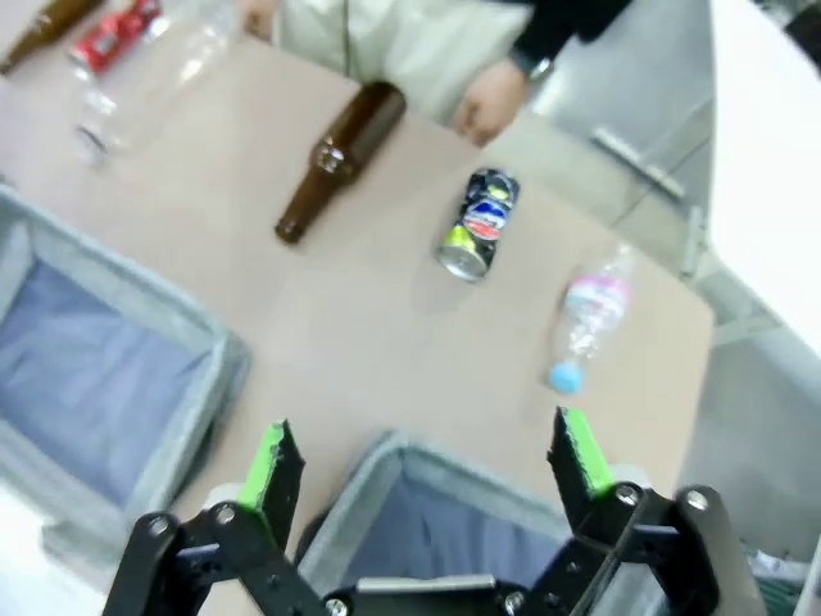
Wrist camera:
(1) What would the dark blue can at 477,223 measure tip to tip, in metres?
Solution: 0.112 m
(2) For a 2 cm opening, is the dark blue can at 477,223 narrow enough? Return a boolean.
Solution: False
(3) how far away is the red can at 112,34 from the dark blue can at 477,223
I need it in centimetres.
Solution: 47.1 cm
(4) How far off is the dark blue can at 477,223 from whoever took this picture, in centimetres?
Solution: 42.2 cm
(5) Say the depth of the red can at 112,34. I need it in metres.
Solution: 0.386 m
